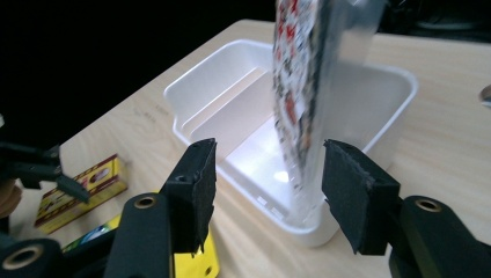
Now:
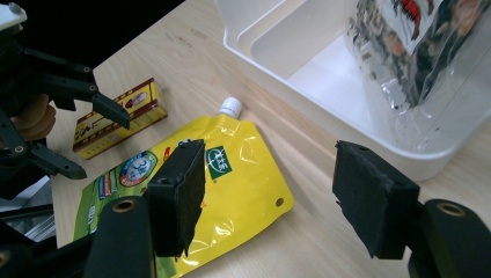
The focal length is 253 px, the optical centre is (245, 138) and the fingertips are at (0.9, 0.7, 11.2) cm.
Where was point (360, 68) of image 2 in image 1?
[280, 148]
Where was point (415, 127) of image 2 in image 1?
[304, 204]
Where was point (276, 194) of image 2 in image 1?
[206, 264]
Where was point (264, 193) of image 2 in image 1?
[198, 263]
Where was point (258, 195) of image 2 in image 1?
[194, 263]
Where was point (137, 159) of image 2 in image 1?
[95, 232]
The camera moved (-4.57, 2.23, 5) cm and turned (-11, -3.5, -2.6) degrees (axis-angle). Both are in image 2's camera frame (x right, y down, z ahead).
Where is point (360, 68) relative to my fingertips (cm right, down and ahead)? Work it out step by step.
Match in image 1: (280, 148)
Lens distortion: small
Corrected for the turn = (280, 148) rotated by (11, 3.5, 2.6) degrees = (297, 101)
Disparity in x = 297 - 360 = -63 px
Pixels from centre = 297 - 245 = 52 px
Depth = (focal length * move right - pixels from centre * move ahead) / disparity = (253 * (-4.57) - 52 * 5) / (-63) = (-1156.21 - 260) / (-63) = -1416.21 / (-63) = 22.5 cm
Right of the camera ~ 10.4 cm
Down from the camera ~ -6.3 cm
Offset = (right, down, depth) - fingertips = (10.4, -6.3, 22.5) - (0.9, 0.7, 11.2) = (9.5, -7.0, 11.3) cm
If I closed now, would that point be between the fingertips? no
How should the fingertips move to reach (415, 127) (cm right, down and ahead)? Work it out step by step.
Match in image 1: (304, 204)
Lens distortion: small
Corrected for the turn = (304, 204) rotated by (11, 3.5, 2.6) degrees = (316, 158)
Disparity in x = 316 - 415 = -99 px
Pixels from centre = 316 - 245 = 71 px
Depth = (focal length * move right - pixels from centre * move ahead) / disparity = (253 * (-4.57) - 71 * 5) / (-99) = (-1156.21 - 355) / (-99) = -1511.21 / (-99) = 15.3 cm
Right of the camera ~ 10.4 cm
Down from the camera ~ -0.7 cm
Offset = (right, down, depth) - fingertips = (10.4, -0.7, 15.3) - (0.9, 0.7, 11.2) = (9.5, -1.4, 4.1) cm
If I closed now, would that point be between the fingertips? no
